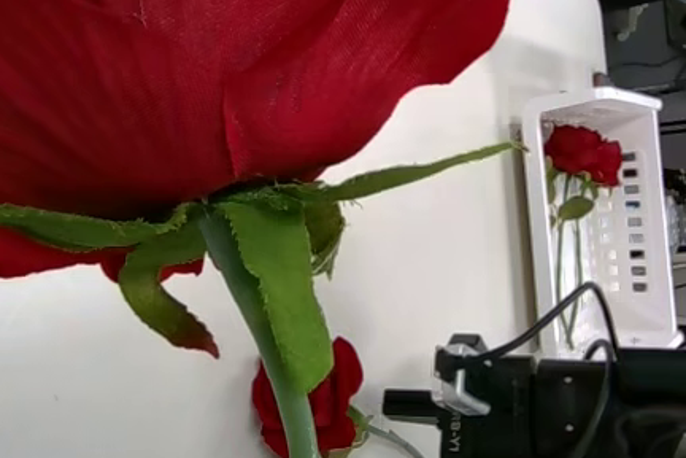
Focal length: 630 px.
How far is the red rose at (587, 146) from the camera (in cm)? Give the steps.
Real size: about 6.4 cm
Opposite edges: (578, 173), (594, 130)
Apparent size = sqrt((594 - 578)^2 + (173 - 130)^2) = 46 px
Depth = focal length * real size / apparent size = 630 * 6.4 / 46 = 87.7 cm
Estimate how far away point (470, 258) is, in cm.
71.9
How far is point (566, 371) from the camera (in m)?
0.46
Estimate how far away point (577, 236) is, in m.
0.93
